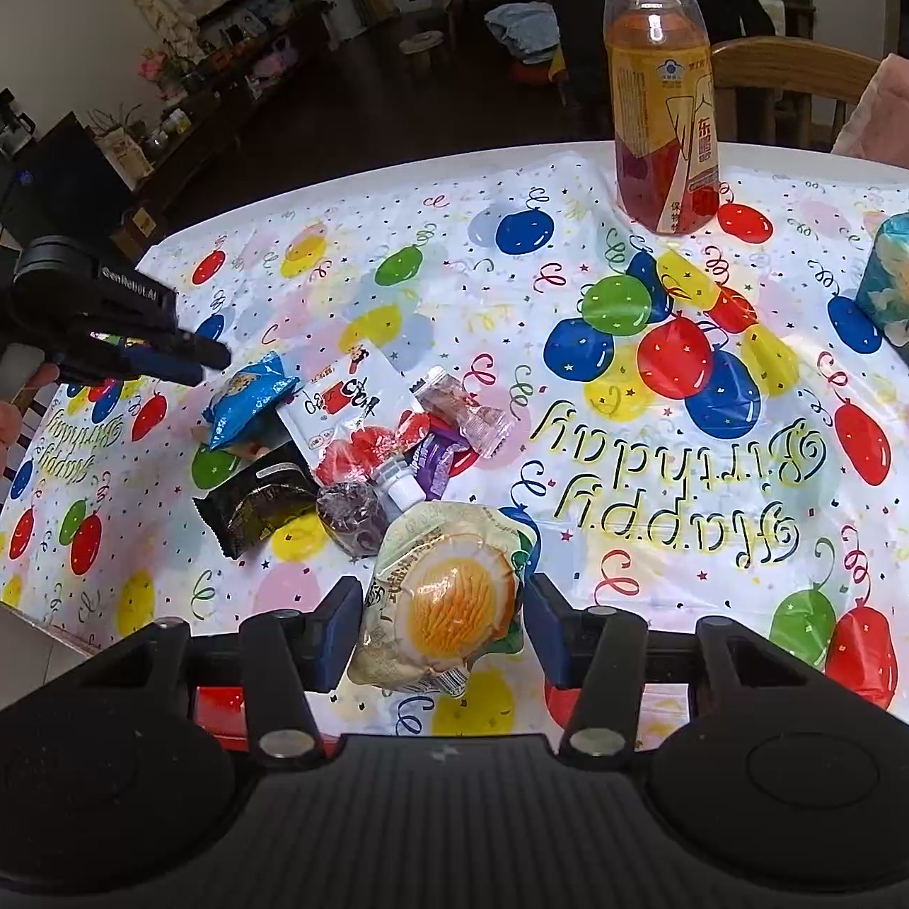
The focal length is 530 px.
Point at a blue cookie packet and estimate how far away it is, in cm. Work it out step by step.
Location: (247, 407)
Edges: (210, 429), (282, 365)
Apparent span = sqrt((282 - 210)^2 + (429 - 365)^2) = 96 px
True span: about 5.9 cm
Depth = focal length * true span / apparent span = 530 * 5.9 / 96 = 32.6 cm
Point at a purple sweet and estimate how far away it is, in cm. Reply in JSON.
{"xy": [358, 517], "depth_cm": 25.3}
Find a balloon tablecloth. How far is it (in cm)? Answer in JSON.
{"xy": [695, 555], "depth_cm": 22.0}
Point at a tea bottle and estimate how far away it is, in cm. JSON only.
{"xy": [661, 109], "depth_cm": 23.7}
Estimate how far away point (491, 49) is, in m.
2.300
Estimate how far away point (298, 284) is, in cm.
40.8
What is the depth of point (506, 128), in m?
1.754
